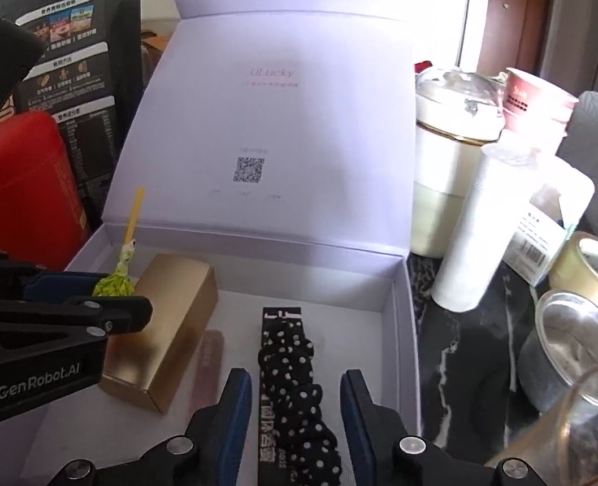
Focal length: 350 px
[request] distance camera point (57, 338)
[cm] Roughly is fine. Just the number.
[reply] 9
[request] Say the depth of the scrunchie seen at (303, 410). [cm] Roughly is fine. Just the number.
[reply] 15
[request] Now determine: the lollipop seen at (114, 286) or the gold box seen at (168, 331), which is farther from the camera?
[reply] gold box
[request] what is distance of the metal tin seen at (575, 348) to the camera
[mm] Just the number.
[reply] 206
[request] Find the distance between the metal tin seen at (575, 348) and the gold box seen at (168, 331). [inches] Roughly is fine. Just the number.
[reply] 12
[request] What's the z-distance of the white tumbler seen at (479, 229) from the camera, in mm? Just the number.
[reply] 215
